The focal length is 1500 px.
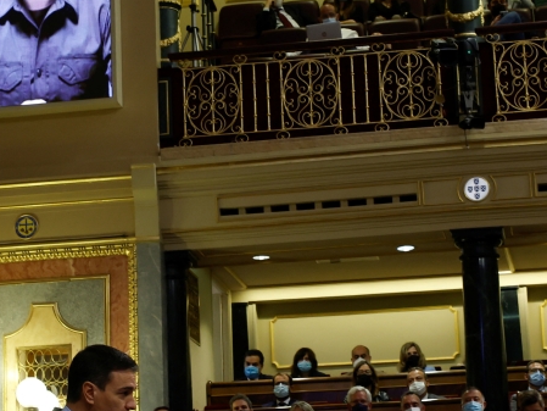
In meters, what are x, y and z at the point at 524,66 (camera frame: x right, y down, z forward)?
(2.01, -1.11, 12.10)

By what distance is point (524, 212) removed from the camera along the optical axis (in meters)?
12.0

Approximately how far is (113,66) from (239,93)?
1.06 meters

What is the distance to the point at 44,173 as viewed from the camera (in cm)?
1228

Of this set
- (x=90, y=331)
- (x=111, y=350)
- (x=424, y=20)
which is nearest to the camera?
(x=111, y=350)

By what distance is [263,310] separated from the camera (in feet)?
50.9

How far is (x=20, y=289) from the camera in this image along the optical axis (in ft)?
39.9

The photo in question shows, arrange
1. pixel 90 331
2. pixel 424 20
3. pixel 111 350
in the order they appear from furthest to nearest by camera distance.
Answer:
1. pixel 424 20
2. pixel 90 331
3. pixel 111 350

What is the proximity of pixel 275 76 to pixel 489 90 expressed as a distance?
1748mm

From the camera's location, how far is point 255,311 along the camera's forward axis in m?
15.4

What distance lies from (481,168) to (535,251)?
2.54 metres

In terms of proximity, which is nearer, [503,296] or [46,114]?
[46,114]

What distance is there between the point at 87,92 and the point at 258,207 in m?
1.70

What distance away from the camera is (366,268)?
14743 mm

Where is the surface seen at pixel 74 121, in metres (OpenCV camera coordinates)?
(-1.64, -0.69, 12.40)

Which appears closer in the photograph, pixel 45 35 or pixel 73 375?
pixel 73 375

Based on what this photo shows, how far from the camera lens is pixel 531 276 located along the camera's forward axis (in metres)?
15.1

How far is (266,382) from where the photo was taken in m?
13.1

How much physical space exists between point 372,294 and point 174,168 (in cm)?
386

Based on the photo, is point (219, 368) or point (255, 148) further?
point (219, 368)

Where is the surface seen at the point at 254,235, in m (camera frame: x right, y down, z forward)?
(-0.16, 0.25, 12.29)

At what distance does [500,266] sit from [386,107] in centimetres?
311

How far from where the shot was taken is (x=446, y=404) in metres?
11.5
